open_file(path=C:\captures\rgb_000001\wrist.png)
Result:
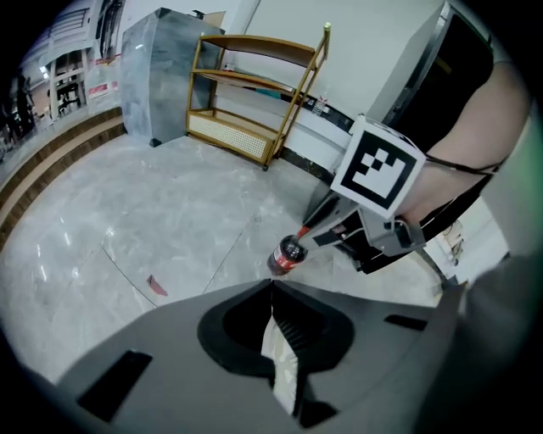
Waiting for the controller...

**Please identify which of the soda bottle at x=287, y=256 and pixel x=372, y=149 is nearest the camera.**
Pixel x=372, y=149.

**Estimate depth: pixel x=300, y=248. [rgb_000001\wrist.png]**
Roughly 9.7 inches.

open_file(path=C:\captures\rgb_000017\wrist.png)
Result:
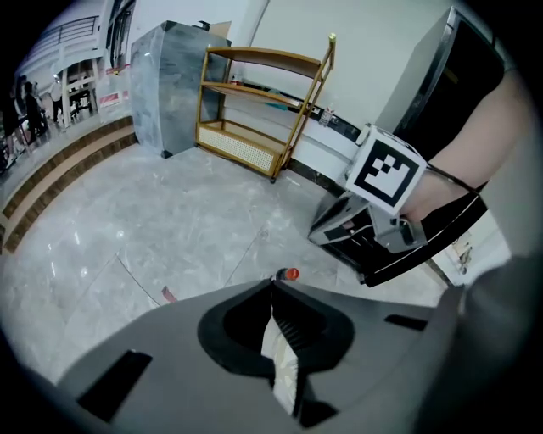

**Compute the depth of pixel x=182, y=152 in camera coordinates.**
Roughly 30.5 inches.

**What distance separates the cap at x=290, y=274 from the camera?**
Roughly 12.5 inches.

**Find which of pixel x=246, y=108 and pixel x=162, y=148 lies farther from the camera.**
Pixel x=246, y=108.

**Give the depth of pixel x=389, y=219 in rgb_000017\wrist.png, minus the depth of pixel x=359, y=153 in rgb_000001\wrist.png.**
1.2 inches.

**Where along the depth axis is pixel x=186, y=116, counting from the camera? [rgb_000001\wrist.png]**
Roughly 26.0 inches.

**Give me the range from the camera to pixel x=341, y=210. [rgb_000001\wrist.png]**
Roughly 5.6 inches.

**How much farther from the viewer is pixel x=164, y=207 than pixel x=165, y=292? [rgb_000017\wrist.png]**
Roughly 7.0 inches.

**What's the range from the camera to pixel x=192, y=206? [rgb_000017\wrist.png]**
Roughly 21.1 inches.

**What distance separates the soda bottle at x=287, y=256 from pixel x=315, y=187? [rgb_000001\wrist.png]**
Roughly 30.0 inches.

